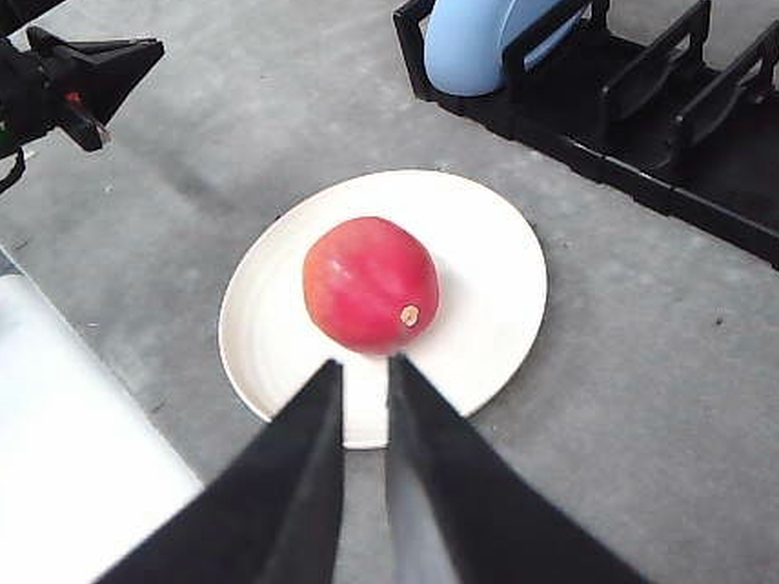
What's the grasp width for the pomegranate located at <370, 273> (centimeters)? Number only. 7.2
